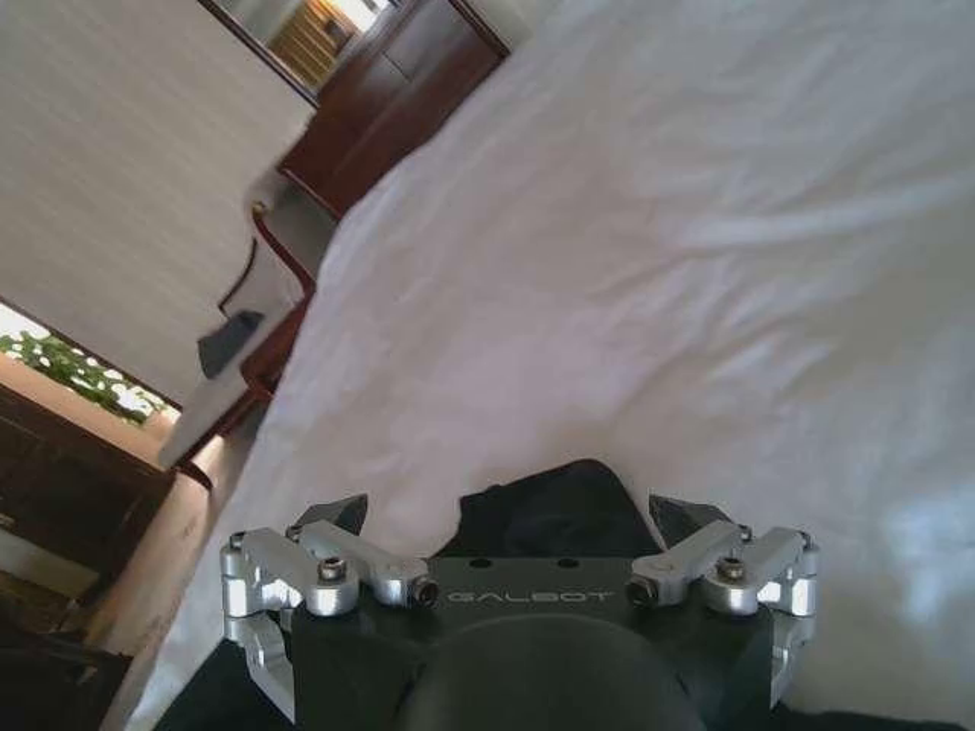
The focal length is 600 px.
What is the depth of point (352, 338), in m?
0.757
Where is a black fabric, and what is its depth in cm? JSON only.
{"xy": [218, 346], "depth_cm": 349.0}
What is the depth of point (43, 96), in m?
3.001
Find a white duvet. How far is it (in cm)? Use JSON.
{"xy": [675, 258], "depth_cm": 37.5}
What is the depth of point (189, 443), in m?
3.427
